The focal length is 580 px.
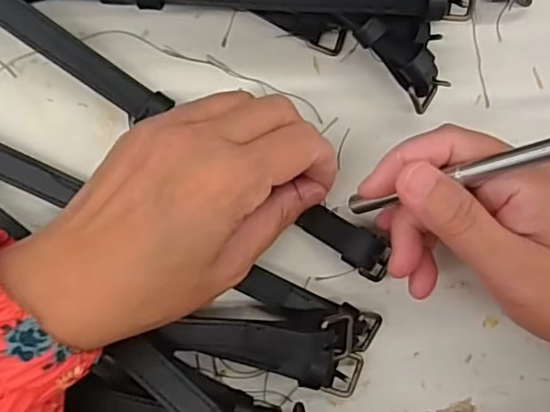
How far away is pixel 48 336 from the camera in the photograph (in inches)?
8.98

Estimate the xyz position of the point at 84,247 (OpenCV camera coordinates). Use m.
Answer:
(-0.070, 0.015, 0.238)

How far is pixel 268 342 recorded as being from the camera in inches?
10.76

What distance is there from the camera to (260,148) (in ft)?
0.775

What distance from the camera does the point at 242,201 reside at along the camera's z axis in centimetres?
23.4

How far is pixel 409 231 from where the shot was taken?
0.820 feet

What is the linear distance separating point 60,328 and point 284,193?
0.103m

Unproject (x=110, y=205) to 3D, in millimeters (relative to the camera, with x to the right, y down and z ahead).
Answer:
(-62, -1, 242)

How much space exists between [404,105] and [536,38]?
84 millimetres

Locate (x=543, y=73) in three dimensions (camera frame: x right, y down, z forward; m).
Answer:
(0.147, -0.072, 0.291)

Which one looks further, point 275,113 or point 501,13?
point 501,13

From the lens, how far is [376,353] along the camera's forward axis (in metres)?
0.298

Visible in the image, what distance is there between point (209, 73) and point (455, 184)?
14.0 cm

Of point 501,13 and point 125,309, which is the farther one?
point 501,13

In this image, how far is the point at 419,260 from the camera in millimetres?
254

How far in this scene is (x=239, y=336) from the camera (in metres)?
0.275

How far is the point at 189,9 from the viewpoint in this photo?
29.7cm

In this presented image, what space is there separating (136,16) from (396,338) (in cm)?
21.0

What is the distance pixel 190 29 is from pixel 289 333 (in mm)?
158

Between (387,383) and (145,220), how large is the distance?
152mm
